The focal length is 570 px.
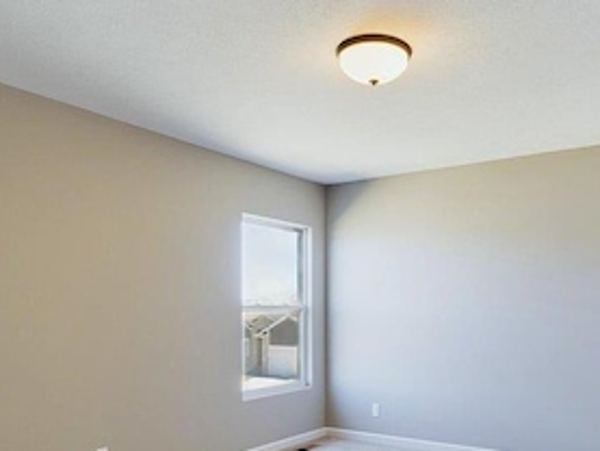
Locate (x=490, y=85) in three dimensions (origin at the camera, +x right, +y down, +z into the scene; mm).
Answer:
(1149, -810, 3410)

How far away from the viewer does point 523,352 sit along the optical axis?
15.1 feet

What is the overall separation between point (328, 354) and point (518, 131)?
2983 mm

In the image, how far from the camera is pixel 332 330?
5.92 m

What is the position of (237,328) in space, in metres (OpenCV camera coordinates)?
(-0.51, 0.91, 4.94)

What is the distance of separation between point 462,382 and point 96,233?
324cm

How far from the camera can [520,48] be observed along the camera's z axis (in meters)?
2.92

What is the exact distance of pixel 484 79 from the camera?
332cm

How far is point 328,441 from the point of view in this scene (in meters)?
5.47

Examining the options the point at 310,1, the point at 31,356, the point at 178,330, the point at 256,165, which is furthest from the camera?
the point at 256,165

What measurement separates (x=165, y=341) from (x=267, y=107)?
1.88m

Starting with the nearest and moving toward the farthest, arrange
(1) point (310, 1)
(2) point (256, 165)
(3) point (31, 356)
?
(1) point (310, 1), (3) point (31, 356), (2) point (256, 165)

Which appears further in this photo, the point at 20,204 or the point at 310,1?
the point at 20,204

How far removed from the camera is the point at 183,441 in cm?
439

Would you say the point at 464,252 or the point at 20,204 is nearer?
the point at 20,204

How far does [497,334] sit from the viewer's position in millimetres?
4761

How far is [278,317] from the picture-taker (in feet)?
18.8

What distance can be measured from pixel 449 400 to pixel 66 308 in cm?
324

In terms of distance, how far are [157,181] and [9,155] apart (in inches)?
39.6

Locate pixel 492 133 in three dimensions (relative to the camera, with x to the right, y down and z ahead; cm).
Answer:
(148, -68, 430)

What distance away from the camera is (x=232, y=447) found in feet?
15.6

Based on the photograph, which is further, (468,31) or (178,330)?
(178,330)

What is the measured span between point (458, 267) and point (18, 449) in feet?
12.0
